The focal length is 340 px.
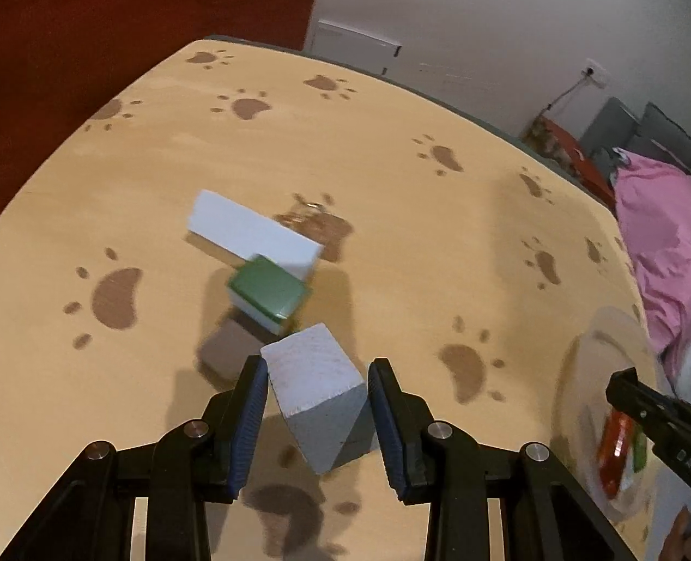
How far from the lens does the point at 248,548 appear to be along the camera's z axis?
0.436 feet

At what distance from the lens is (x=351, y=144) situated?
1.021 ft

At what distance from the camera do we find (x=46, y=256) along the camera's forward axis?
6.66 inches

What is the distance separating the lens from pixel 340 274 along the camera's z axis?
0.234 metres

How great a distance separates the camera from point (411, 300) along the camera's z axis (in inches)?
9.48

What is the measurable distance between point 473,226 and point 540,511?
287 millimetres

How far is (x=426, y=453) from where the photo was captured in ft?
0.237

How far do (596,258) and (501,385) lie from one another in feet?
0.950

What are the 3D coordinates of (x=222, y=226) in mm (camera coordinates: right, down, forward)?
(-79, -35, 205)

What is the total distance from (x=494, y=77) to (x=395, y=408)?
1.738 meters

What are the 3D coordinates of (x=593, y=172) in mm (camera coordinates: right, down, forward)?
(1116, -469, 1142)

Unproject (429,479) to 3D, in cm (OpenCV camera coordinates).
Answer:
(2.0, 4.4, 6.4)

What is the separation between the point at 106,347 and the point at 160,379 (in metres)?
0.041

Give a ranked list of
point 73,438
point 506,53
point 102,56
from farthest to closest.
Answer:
point 506,53 > point 102,56 > point 73,438

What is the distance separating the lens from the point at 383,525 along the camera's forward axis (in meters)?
0.159

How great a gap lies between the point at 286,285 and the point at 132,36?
36.0 cm

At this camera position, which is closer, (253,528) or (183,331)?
(253,528)

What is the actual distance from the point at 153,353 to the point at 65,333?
64 mm

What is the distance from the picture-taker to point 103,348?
15.9 centimetres

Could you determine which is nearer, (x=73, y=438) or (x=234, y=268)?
(x=73, y=438)

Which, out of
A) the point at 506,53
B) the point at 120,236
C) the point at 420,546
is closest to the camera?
the point at 420,546

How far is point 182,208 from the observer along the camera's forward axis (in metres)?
0.223
